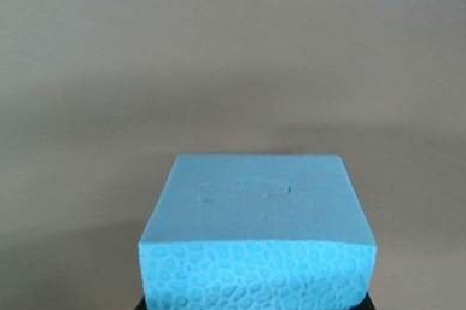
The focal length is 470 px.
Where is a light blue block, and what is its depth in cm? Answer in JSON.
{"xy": [258, 246], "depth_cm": 11.6}
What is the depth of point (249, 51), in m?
0.218
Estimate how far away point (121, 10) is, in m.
0.214
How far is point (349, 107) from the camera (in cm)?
22.4
